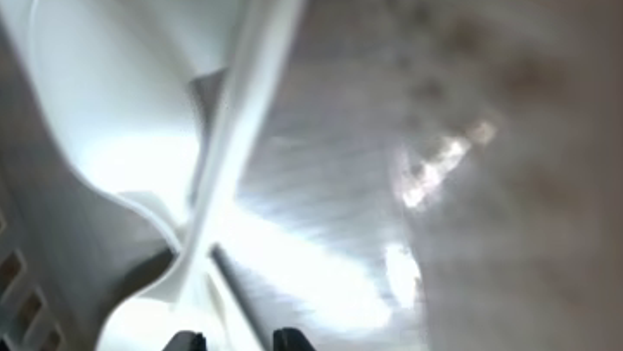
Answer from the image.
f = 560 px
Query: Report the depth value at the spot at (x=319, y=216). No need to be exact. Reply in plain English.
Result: The scene depth at the spot at (x=319, y=216) is 17 cm.
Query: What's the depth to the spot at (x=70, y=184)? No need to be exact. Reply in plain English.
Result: Along the camera's viewing axis, the spot at (x=70, y=184) is 15 cm out.
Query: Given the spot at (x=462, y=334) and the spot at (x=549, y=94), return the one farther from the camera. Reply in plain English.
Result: Between the spot at (x=462, y=334) and the spot at (x=549, y=94), the more distant from the lens is the spot at (x=462, y=334).
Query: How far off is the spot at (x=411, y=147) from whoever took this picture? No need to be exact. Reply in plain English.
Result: Relative to the camera, the spot at (x=411, y=147) sits at a depth of 16 cm.
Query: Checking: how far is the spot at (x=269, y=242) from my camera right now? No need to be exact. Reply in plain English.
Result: The spot at (x=269, y=242) appears at a camera distance of 17 cm.
